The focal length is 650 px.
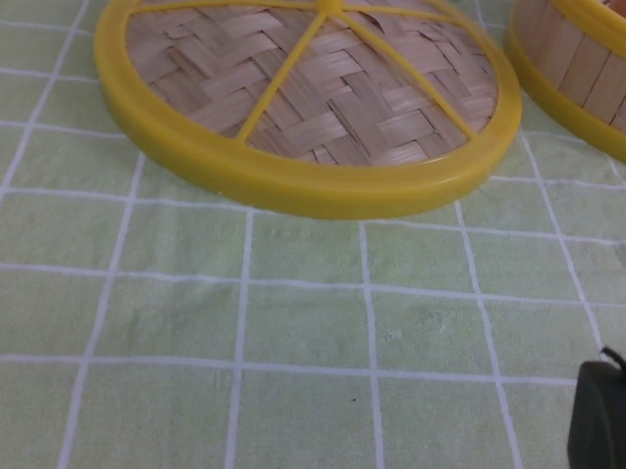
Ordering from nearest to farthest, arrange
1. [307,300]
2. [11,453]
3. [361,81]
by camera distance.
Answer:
[11,453] < [307,300] < [361,81]

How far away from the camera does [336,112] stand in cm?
29.2

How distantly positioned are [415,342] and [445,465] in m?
0.05

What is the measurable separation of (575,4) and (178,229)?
0.774 ft

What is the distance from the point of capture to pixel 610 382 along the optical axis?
3.96 inches

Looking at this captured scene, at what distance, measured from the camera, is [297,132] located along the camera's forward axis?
0.28 meters

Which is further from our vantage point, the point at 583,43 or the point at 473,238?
the point at 583,43

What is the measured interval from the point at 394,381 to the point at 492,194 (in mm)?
123

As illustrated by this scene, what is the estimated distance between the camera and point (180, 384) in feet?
0.71

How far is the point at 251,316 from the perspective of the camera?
23.9cm

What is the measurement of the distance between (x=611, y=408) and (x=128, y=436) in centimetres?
15.1

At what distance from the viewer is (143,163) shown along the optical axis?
0.942ft

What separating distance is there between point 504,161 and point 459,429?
0.16 meters

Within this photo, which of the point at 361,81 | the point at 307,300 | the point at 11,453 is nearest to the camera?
the point at 11,453

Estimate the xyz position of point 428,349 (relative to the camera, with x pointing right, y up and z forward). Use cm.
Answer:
(4.3, -4.3, 24.0)

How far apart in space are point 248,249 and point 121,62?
0.362 feet

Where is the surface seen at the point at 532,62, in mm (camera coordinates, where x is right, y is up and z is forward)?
(129, 101, 375)

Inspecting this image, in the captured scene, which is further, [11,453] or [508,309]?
[508,309]

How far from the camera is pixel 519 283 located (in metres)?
0.27

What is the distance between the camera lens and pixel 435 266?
27.0 cm

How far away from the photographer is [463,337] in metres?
0.25

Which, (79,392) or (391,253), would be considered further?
(391,253)

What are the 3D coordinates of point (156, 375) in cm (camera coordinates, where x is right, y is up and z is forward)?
(-5.1, -4.6, 21.7)
